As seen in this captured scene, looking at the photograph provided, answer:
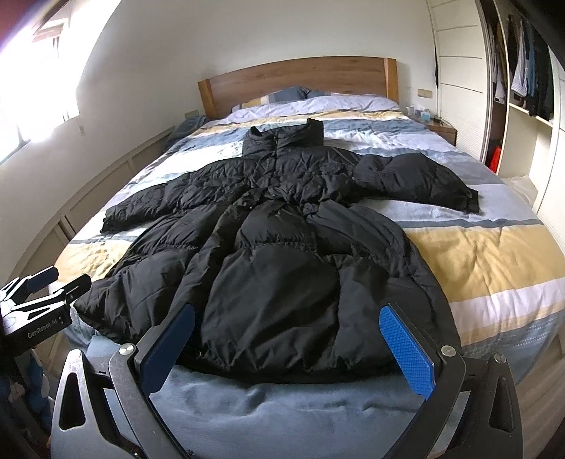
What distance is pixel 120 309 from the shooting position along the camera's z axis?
0.24 meters

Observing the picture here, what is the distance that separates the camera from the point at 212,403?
19.9cm

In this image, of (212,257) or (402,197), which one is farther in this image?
(402,197)

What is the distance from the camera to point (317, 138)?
0.70 m

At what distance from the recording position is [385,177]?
0.45 m

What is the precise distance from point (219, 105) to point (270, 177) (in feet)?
5.77

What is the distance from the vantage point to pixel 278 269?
270 millimetres

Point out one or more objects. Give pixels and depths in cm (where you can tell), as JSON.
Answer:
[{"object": "long black puffer coat", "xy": [283, 254], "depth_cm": 29.2}, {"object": "open wardrobe", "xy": [523, 81]}, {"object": "nightstand", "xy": [441, 129], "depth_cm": 137.0}]

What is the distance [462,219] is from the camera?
1.231ft

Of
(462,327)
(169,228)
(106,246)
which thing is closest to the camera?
(462,327)

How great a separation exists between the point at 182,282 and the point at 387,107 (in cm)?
173.2

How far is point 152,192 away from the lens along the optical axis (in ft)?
1.98

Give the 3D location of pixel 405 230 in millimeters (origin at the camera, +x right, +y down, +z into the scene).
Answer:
(230, -21, 378)

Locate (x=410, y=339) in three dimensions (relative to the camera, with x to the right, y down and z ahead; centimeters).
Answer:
(5.1, 4.0, 7.3)

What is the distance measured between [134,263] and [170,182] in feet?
1.34

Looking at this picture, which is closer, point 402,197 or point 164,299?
point 164,299

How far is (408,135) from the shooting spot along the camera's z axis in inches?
33.89

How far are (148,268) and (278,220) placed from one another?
0.756ft
